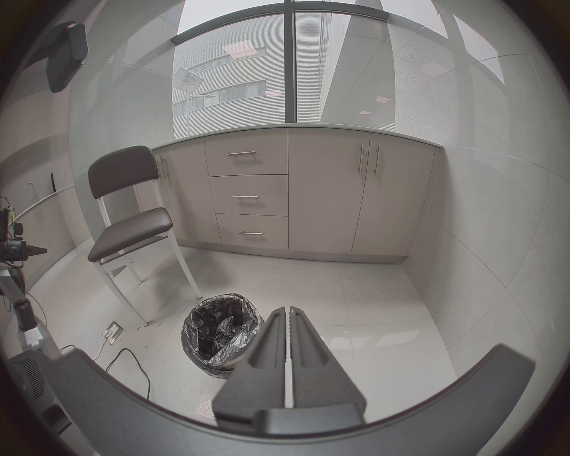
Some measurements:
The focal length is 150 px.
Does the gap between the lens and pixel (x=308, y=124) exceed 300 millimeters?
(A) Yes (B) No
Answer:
A
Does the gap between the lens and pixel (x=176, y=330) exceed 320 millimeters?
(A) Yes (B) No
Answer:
A
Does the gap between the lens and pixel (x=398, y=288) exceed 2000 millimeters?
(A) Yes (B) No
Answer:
B
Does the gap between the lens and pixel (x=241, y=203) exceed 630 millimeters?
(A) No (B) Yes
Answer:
B
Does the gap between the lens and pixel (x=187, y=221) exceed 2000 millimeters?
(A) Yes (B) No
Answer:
B
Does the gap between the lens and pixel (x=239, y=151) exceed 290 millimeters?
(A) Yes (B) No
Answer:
A
